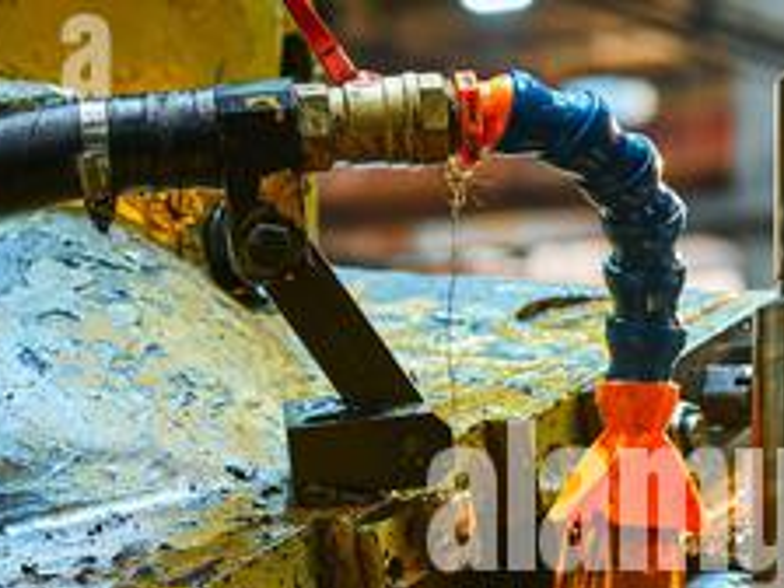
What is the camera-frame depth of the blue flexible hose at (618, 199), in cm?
130.2
